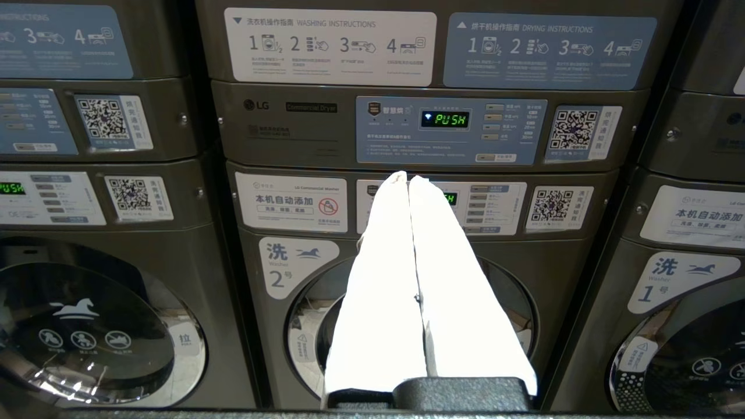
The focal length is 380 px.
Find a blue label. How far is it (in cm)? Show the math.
Position in the image: (513, 51)
Endpoints: (446, 49), (645, 55)
Size in pixels = √((645 − 446)² + (55 − 49)²) = 199 px
Actual size ≈ 27.8 cm
Distance from the camera = focal length × actual size / size in pixels = 380 × 27.8 / 199 = 53.1 cm
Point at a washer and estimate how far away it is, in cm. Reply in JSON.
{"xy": [653, 359], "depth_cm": 78.9}
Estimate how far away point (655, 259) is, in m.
0.674
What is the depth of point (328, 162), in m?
0.600
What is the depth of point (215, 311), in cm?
80.4
